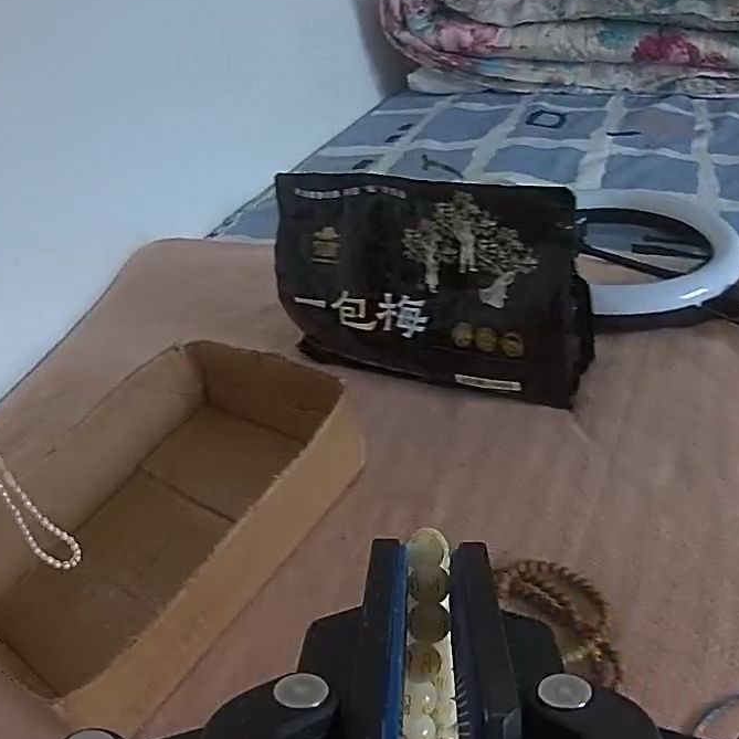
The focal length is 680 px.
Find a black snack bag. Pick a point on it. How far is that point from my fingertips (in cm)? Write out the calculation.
Where the fingertips would meet: pixel (419, 567), depth ≈ 12.9 cm
Black snack bag: pixel (443, 283), depth ≈ 46.4 cm
Ahead = object depth − fingertip depth = 46.4 − 12.9 = 33.5 cm
Right of the fingertips ≈ 1.9 cm
Down from the fingertips ≈ -10.3 cm
Distance = √(ahead² + right² + down²) = √(33.5² + 1.9² + (-10.3)²) = 35.1 cm
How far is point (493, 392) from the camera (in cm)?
48.4
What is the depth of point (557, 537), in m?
0.375
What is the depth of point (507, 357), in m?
0.452
